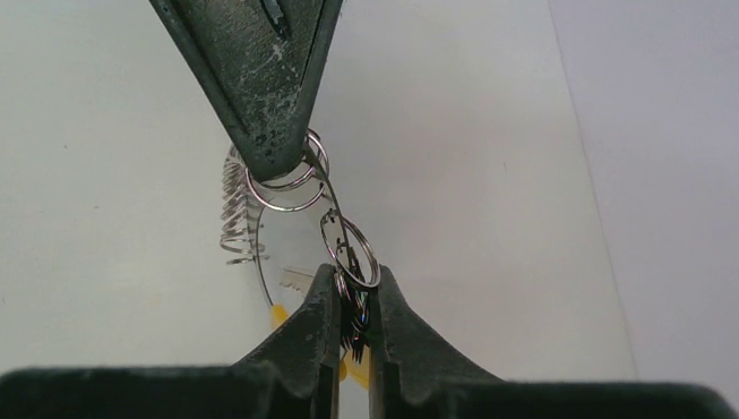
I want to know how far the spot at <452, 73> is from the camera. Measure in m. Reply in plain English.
Looks like 0.500 m.
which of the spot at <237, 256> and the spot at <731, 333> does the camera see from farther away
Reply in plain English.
The spot at <731, 333>, it's more distant.
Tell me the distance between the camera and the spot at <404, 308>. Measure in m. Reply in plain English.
The spot at <404, 308> sits about 0.106 m away.
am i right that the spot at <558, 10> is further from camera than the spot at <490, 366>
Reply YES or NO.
YES
